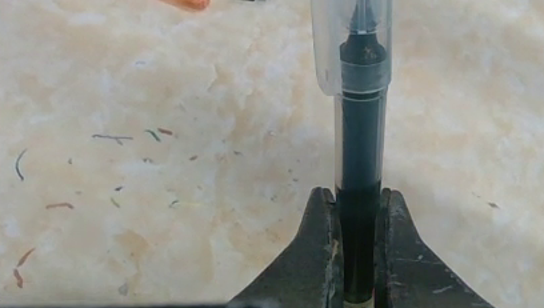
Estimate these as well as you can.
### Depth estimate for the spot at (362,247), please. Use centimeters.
Around 10.3 cm.

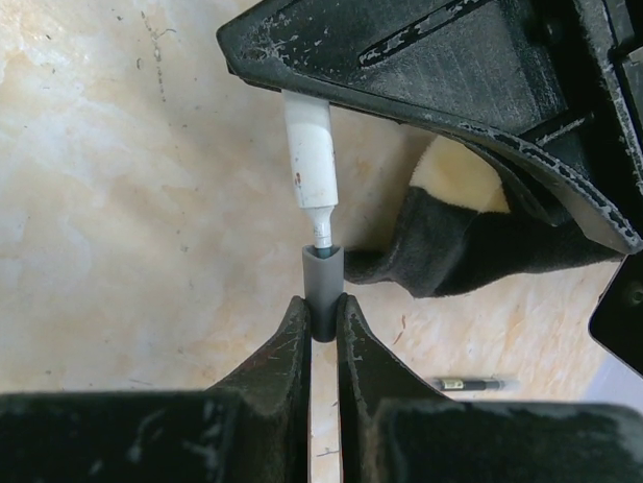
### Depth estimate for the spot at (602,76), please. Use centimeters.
Around 10.0 cm.

